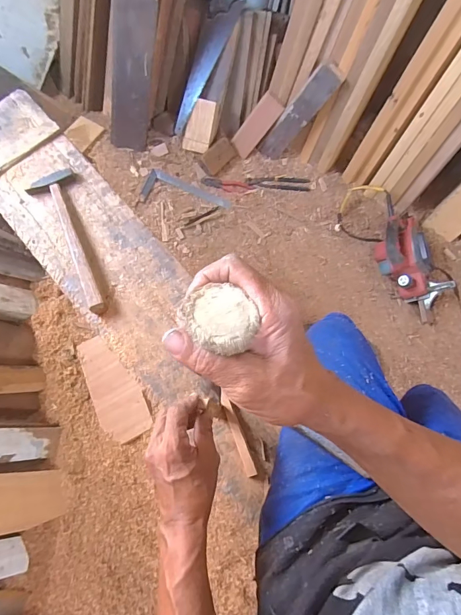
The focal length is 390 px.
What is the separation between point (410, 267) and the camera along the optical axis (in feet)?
3.85

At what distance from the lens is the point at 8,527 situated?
2.578ft

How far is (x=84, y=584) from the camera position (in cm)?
80.0

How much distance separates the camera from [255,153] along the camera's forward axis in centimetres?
139.4

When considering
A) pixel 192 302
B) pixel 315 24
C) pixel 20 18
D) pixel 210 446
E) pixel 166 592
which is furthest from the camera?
pixel 20 18

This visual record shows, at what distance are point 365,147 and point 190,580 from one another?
125.8cm

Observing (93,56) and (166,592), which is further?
(93,56)

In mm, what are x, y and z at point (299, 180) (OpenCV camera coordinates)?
(240, -443, 1376)

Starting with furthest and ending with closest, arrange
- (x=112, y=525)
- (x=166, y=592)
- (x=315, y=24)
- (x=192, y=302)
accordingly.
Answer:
(x=315, y=24), (x=112, y=525), (x=166, y=592), (x=192, y=302)

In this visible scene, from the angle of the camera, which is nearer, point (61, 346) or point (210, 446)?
point (210, 446)

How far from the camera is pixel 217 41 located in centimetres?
123.1

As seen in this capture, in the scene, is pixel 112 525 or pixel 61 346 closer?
pixel 112 525

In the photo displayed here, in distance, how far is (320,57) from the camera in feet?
3.64

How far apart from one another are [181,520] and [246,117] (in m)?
1.31

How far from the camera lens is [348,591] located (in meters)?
0.34

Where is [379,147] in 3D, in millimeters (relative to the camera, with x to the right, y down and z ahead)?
(463, -495, 1222)

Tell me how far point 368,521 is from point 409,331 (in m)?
0.94

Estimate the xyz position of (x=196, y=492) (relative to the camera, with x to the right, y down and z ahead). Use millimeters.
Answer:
(-37, 197, 412)

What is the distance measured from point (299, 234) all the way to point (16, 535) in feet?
3.73

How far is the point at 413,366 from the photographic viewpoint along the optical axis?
3.997ft

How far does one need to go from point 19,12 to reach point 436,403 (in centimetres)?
159.9

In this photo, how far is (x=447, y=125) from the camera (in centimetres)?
105.9

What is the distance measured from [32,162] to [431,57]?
98.2 cm
